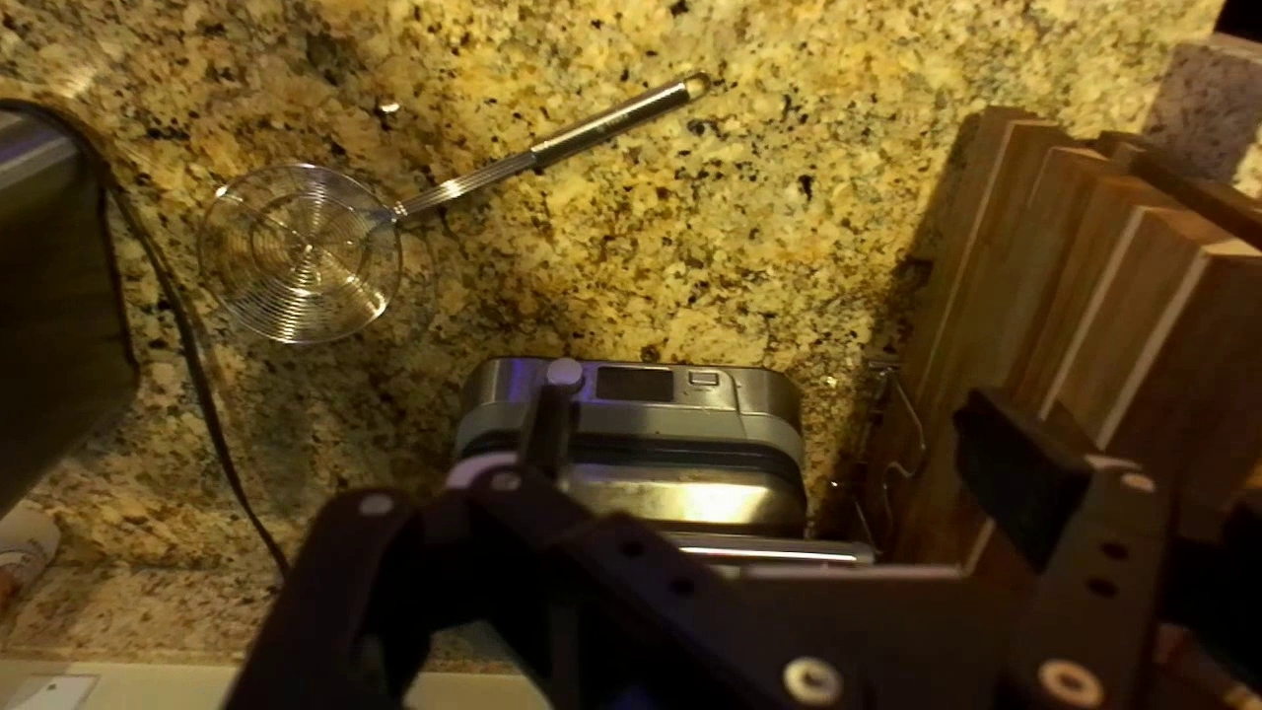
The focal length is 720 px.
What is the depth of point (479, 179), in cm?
53.6
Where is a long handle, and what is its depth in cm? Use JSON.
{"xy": [667, 97], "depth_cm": 50.7}
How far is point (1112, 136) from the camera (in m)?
0.499
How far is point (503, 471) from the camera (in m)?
0.117
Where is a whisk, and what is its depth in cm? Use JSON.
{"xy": [300, 249], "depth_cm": 58.8}
